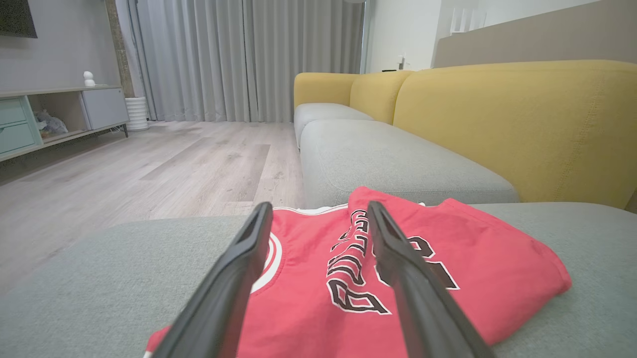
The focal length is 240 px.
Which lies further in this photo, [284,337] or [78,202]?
[78,202]

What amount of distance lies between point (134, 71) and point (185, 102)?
2.177 feet

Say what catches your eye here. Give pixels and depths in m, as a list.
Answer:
- yellow backrest (522, 130): 0.698 m
- garment (318, 278): 0.247 m

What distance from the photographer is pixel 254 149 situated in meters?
2.116

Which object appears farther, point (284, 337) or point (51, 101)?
point (51, 101)

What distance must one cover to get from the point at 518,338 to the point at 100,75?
3.494 m

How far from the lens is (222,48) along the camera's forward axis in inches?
119.97

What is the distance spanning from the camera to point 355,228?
0.297 metres

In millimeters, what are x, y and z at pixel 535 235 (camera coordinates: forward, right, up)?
(351, 322, -68)

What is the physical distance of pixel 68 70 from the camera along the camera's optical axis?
2011 millimetres

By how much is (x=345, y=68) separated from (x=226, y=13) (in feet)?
5.318

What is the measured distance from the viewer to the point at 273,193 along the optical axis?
1.324 m

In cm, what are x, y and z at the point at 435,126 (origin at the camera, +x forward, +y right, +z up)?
(112.9, 54.3, 29.8)

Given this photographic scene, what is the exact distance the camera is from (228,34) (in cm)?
299.2

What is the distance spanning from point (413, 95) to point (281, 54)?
243.1 centimetres

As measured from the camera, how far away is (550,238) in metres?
0.342

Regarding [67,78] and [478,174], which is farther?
[67,78]

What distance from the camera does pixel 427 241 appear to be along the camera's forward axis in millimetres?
322
